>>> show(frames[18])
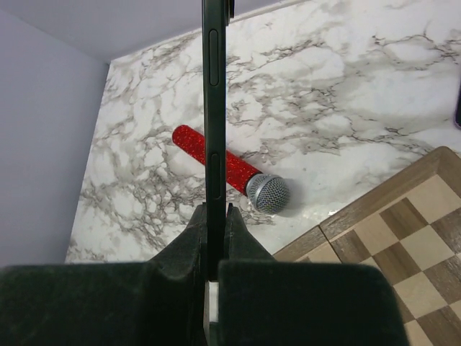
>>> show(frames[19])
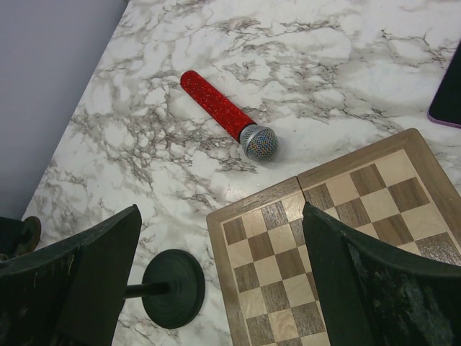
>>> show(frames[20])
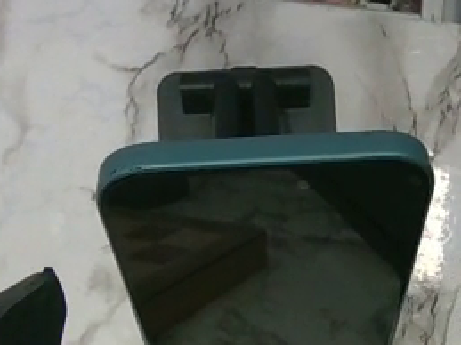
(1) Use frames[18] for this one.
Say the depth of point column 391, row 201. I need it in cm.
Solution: 27.7
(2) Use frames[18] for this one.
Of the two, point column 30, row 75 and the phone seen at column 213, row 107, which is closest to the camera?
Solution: phone seen at column 213, row 107
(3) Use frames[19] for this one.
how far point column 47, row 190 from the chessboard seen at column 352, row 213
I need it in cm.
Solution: 67.6
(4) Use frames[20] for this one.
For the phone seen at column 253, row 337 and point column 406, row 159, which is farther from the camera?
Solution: phone seen at column 253, row 337
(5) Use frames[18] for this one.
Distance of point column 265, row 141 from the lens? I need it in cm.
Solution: 40.7
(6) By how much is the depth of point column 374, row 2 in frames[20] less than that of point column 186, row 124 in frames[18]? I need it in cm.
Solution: 20.4
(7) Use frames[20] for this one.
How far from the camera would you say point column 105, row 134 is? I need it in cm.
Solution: 28.8
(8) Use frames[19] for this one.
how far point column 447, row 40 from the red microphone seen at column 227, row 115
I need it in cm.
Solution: 29.5
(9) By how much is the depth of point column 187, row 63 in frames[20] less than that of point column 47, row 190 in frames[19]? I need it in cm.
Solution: 37.9
